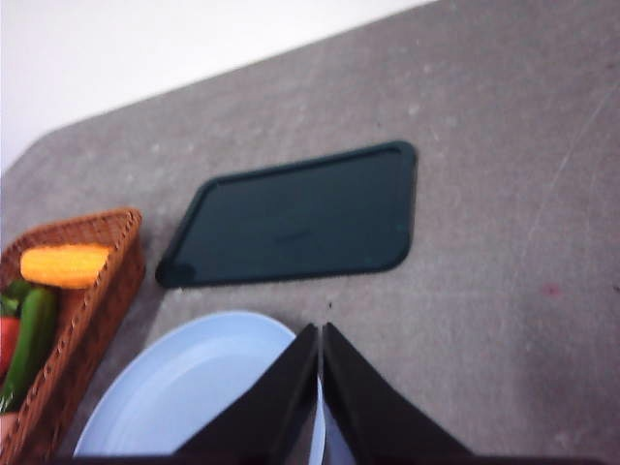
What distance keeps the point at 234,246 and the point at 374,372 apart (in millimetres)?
366

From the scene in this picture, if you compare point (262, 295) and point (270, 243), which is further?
point (270, 243)

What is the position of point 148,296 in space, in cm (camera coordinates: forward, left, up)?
(45.6, 17.6, -6.8)

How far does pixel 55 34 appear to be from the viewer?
2.654ft

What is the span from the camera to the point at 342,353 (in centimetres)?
10.3

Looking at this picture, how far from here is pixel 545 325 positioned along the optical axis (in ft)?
0.930

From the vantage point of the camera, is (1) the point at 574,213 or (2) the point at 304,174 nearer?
(1) the point at 574,213

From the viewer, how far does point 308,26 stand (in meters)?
0.734

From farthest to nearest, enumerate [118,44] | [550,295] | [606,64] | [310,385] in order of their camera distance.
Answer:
1. [118,44]
2. [606,64]
3. [550,295]
4. [310,385]

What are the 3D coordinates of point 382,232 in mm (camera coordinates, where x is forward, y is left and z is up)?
(383, -56, -1)

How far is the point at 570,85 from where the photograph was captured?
0.425m

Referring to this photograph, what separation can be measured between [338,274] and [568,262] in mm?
171

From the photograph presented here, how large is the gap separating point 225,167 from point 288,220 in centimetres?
17.5

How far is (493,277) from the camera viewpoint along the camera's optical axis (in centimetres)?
32.0

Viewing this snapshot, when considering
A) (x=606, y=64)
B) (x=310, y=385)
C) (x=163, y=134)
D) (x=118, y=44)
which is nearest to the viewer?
(x=310, y=385)

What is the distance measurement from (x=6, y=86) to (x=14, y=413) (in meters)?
0.810

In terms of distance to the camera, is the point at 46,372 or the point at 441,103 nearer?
the point at 46,372

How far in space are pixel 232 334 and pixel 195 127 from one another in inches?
16.97

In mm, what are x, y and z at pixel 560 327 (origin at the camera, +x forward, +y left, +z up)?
(279, -153, -61)

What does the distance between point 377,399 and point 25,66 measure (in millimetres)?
1043

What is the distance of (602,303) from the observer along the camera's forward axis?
0.279 metres

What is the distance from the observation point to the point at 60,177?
2.515 ft

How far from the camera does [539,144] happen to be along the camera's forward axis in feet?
1.279
